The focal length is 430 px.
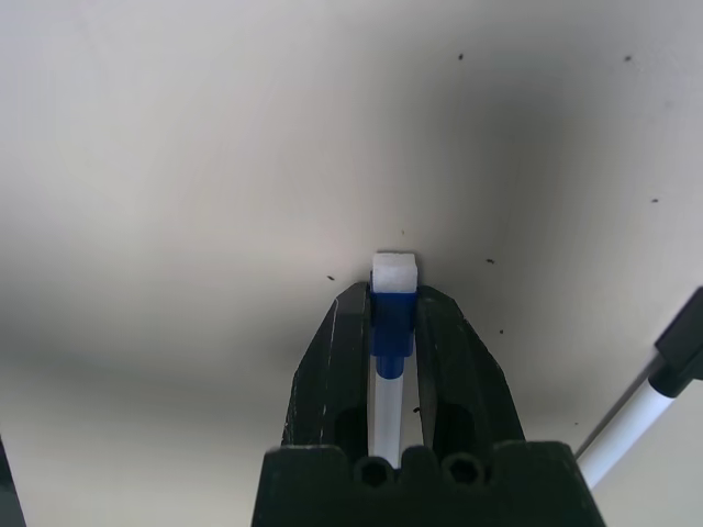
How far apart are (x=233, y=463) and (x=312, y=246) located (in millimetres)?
118

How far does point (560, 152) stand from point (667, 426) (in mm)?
116

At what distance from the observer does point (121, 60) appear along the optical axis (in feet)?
0.32

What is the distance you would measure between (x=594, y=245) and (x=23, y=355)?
0.19 meters

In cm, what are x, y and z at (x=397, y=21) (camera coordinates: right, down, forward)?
(1.1, -5.0, 9.0)

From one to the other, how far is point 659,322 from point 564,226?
0.05 meters

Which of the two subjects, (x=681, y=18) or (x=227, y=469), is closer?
(x=681, y=18)

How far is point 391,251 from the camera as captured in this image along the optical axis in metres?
0.12

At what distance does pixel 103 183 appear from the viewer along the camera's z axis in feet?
0.38

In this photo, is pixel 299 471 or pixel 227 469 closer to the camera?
pixel 299 471

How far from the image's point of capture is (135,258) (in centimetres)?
13.0

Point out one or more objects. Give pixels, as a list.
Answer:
- blue band (391,329)

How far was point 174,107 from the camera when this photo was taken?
4.08 inches

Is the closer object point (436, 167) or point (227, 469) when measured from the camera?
point (436, 167)

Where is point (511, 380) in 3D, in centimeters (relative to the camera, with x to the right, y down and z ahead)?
(5.6, 4.0, 14.6)

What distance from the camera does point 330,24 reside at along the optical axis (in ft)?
0.30

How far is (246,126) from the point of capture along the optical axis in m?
0.10

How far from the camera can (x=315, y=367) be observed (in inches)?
3.70
